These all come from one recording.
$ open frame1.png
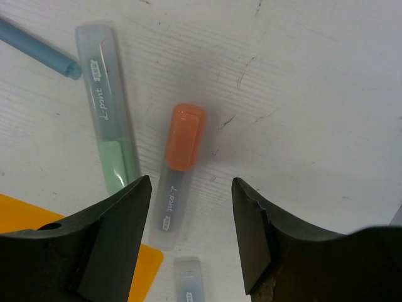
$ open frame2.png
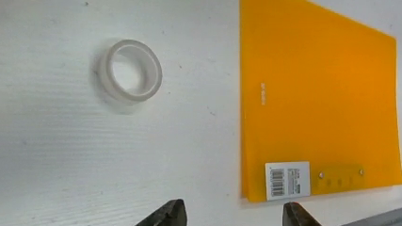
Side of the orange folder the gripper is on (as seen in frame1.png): right
